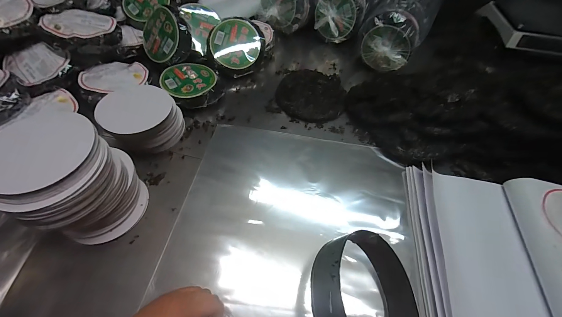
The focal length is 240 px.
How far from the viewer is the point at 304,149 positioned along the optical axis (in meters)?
0.57

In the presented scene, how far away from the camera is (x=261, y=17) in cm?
78.2

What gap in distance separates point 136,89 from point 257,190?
40.7cm

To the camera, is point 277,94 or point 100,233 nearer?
point 100,233

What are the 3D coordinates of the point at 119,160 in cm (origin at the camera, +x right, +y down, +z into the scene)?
(-27.4, 0.3, 40.3)

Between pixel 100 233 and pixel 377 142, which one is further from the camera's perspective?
pixel 377 142

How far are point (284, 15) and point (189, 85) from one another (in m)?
0.42

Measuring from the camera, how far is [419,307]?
0.40m

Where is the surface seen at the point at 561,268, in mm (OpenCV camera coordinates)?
(459, 180, 388)

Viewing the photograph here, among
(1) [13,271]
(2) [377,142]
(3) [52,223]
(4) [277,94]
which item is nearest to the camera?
(3) [52,223]

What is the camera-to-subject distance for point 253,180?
514mm

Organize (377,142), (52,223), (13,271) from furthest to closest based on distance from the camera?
(377,142)
(13,271)
(52,223)

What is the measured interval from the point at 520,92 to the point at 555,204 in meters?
0.24

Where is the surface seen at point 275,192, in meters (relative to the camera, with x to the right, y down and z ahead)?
(-0.012, 0.072, 0.500)

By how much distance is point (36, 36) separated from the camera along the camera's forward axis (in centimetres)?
54.7

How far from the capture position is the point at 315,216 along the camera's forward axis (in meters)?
0.47

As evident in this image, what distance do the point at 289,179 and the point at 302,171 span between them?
3.8 cm

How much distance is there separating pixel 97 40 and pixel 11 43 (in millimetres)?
177

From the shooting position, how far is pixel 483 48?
0.90m

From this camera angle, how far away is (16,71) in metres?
0.53

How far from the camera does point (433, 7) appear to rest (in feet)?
2.48

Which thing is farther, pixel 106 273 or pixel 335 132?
pixel 335 132

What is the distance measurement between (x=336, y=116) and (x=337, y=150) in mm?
113
